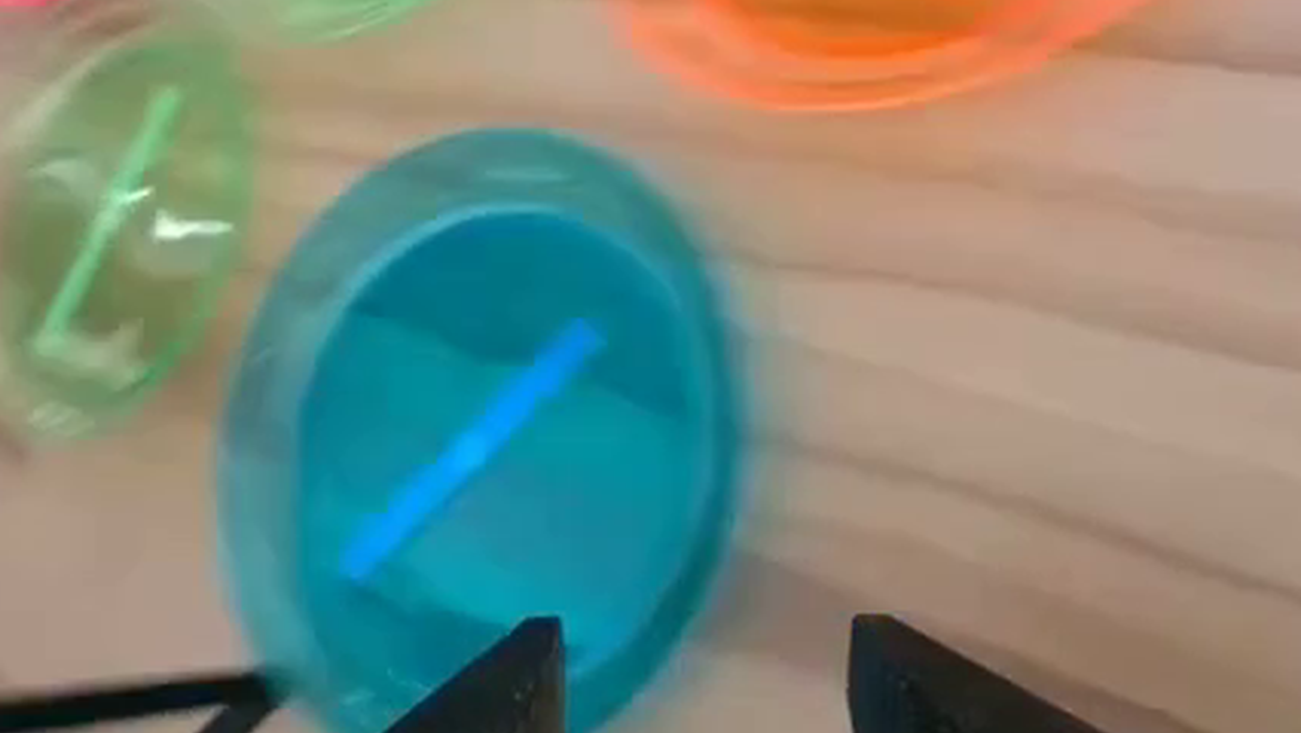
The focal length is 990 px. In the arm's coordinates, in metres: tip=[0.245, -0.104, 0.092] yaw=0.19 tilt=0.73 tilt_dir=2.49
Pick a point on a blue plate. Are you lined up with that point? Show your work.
Blue plate: pixel (481, 474)
Spot straight below the gripper: (943, 646)
Offset right in the image ≈ -0.112 m
Offset up in the image ≈ 0.043 m
Image right, in the arm's axes = (cos(yaw), sin(yaw)) = (cos(0.19), sin(0.19)) = (0.982, 0.189)
Image up, in the arm's axes = (-sin(yaw), cos(yaw)) = (-0.189, 0.982)
Move = offset right × image right + offset up × image up = -0.112 × (0.982, 0.189) + 0.043 × (-0.189, 0.982) = (-0.118, 0.021) m
Goal = tip + move = (0.245, -0.104) + (-0.118, 0.021) = (0.127, -0.083) m
Length of the move = √((-0.118)² + 0.021²) = 0.120 m
Lined up (within 0.02 m)? 0.120 ≥ 0.02, so no
